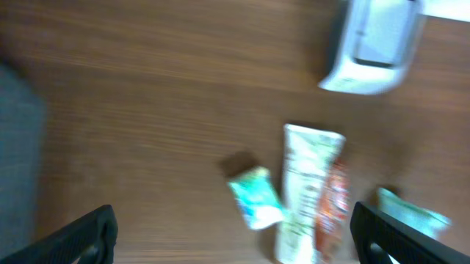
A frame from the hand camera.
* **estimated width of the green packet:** 5.3 centimeters
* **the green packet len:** 7.6 centimeters
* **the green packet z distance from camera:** 31.3 centimeters
